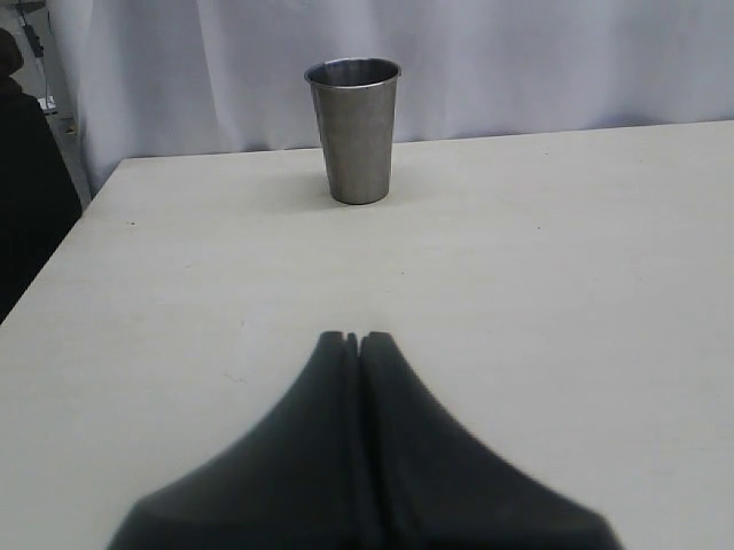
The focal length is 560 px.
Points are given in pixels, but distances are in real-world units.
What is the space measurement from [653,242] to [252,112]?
0.45 m

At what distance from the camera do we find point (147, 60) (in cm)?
62.4

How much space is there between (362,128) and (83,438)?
328 mm

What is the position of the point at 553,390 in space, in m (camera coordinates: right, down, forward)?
(0.115, 0.086, 0.346)

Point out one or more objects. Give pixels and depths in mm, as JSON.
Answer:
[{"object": "steel cup", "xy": [353, 128], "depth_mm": 513}]

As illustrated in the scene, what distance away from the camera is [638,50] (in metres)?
0.66

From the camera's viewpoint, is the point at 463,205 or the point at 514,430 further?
the point at 463,205

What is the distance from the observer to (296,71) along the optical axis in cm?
64.1

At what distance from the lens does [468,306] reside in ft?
1.36

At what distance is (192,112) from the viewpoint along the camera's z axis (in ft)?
2.16

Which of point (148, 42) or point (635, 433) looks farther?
point (148, 42)

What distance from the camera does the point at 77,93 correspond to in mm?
633

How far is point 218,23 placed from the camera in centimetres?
60.6

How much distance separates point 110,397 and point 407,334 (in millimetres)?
199

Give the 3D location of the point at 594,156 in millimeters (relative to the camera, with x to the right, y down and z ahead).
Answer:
(245, -99, 606)

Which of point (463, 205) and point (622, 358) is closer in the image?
point (622, 358)

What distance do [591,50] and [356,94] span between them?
32.5 centimetres

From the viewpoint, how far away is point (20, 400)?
1.215ft
